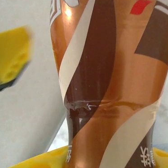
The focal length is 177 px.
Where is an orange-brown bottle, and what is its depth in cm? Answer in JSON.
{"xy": [113, 69], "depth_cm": 6.1}
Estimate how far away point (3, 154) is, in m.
0.655
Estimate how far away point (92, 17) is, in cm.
6.0
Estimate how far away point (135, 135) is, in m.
0.065
